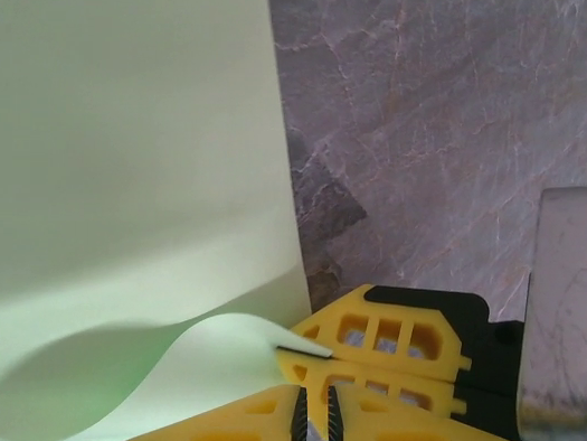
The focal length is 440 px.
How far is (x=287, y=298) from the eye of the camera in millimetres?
153

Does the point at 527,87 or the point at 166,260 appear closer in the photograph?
the point at 166,260

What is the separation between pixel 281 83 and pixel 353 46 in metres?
0.03

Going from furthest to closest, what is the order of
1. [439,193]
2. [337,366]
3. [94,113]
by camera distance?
[439,193]
[337,366]
[94,113]

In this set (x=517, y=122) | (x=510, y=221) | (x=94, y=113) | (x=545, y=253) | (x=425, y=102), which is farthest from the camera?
(x=510, y=221)

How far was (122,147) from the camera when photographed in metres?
0.10

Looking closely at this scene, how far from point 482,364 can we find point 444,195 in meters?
0.10

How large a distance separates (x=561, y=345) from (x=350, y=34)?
4.05 inches

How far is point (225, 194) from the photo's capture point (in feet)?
0.40

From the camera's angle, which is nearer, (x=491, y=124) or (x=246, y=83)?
(x=246, y=83)

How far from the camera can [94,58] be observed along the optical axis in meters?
0.09

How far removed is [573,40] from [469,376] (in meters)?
0.20

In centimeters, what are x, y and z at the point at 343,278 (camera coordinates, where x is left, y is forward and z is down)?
(-2.0, 17.0, 2.2)

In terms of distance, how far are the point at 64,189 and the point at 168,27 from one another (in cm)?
4.2

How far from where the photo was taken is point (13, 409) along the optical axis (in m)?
0.10

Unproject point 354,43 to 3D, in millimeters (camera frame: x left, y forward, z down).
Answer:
(-18, 132, -53)

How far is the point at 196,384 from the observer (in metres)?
0.14

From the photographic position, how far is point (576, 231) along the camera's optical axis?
0.216ft

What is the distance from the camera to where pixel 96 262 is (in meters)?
0.11

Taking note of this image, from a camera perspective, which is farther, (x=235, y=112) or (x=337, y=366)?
(x=337, y=366)

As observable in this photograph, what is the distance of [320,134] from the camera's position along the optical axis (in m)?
0.14

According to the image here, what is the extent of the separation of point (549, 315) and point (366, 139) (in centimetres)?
9.8

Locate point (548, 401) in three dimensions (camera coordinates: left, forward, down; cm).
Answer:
(-3.6, 5.9, 2.5)
